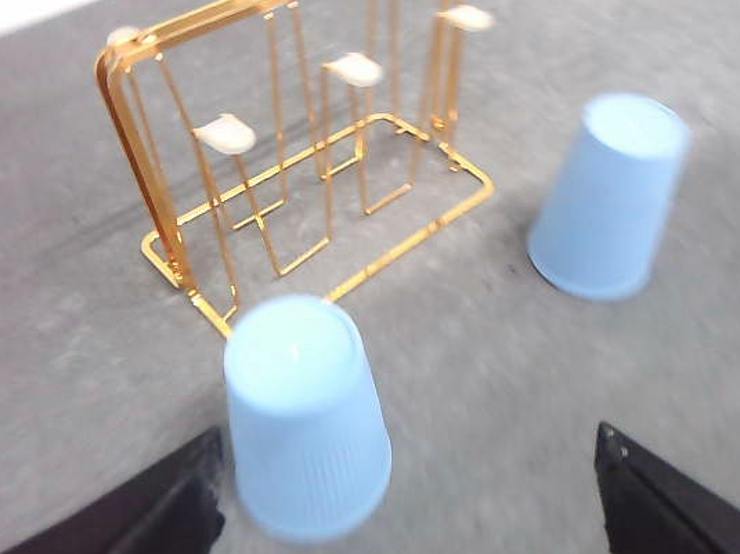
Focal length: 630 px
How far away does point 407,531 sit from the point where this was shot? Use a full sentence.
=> Relative to the camera, point 407,531 sits at a depth of 32.0cm.
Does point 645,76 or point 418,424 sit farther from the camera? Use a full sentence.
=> Between point 418,424 and point 645,76, the one that lies farther from the camera is point 645,76.
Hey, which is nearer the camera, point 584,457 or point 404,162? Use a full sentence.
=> Looking at point 584,457 and point 404,162, what sits nearer the lens is point 584,457.
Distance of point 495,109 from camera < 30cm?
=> No
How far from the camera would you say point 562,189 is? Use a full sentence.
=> In camera coordinates, point 562,189 has a depth of 38.7cm.
